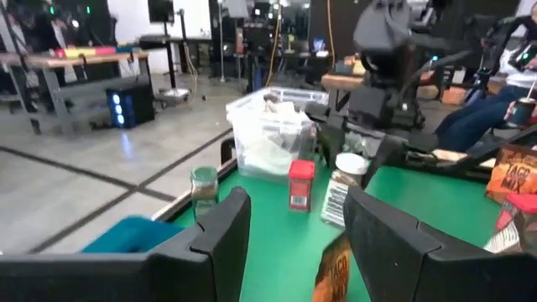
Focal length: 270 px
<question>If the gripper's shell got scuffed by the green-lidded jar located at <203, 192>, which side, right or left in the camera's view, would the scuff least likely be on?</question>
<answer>right</answer>
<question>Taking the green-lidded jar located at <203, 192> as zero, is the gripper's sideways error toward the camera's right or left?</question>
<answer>right</answer>
